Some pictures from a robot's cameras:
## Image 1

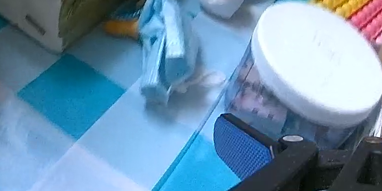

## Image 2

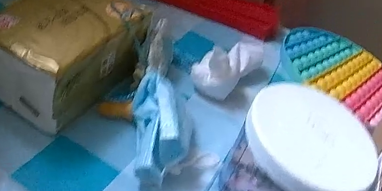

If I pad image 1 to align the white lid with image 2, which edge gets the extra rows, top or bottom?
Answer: top
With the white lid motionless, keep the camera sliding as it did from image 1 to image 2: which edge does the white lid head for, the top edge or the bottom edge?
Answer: the bottom edge
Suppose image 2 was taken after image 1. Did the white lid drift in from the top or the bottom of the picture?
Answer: the top
